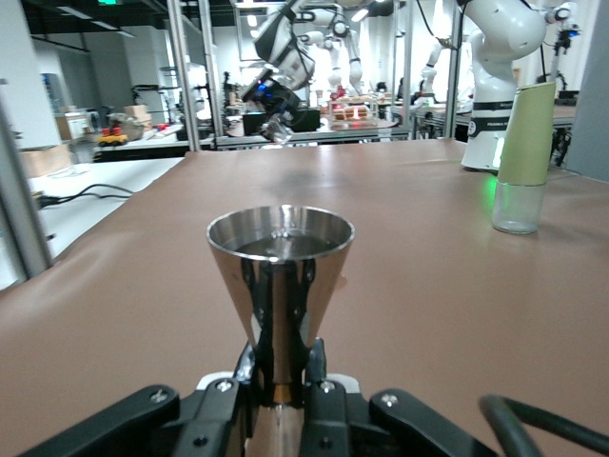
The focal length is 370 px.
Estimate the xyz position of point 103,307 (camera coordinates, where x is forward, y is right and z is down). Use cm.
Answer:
(46.2, -25.7, 9.4)

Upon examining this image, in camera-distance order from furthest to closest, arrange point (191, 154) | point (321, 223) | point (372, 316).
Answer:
point (191, 154) → point (372, 316) → point (321, 223)

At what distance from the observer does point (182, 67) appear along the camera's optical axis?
1.518 metres

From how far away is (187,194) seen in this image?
97.8 centimetres

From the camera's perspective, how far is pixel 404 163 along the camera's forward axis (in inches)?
47.96

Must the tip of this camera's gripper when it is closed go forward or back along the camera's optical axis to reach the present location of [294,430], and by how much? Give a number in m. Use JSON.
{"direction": "back", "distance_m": 0.027}

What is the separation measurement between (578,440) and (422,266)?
0.993 ft

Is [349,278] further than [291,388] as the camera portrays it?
Yes

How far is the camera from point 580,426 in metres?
0.255

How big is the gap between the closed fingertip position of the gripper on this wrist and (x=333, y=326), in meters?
0.246

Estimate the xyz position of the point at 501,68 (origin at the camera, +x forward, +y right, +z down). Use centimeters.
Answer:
(96.3, 51.2, -43.3)

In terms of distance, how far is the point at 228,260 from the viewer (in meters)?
0.099

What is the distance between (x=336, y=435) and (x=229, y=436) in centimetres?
2.7

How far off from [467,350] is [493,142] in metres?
0.830

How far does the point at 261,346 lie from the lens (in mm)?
117

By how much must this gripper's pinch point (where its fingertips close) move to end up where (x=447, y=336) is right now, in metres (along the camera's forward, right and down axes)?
(0.213, 0.154, 0.044)

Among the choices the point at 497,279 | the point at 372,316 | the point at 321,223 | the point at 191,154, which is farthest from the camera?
the point at 191,154

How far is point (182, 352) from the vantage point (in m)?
0.374

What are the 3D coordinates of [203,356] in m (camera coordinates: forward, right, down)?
(0.366, -0.104, 0.123)

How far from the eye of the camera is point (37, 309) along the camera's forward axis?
45.8cm

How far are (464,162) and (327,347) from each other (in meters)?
0.920

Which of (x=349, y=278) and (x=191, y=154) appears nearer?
(x=349, y=278)

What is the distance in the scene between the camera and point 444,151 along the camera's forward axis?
1390 millimetres

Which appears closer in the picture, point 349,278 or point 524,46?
point 349,278

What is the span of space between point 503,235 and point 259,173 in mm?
773

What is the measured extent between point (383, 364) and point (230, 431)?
0.903 feet

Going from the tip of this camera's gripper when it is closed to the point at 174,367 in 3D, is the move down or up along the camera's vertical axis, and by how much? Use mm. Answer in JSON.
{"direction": "down", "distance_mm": 67}
